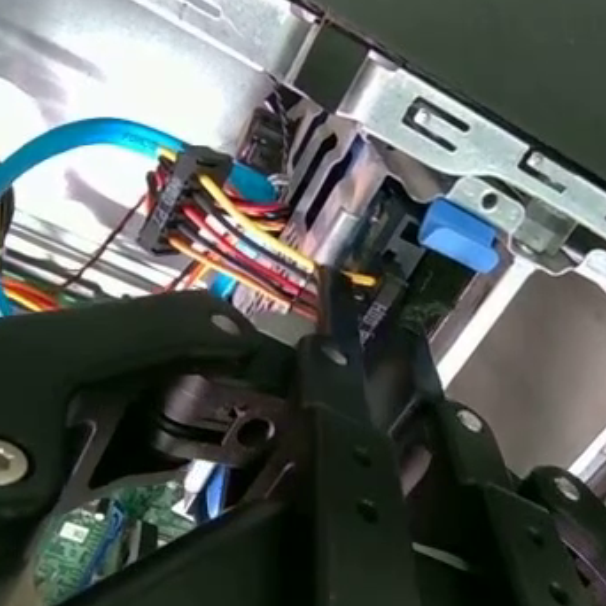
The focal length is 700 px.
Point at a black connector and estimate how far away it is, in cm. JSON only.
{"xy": [197, 163], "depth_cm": 14.3}
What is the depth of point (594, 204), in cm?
13.5
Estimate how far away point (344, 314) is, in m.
0.14
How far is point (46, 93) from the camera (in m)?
0.27
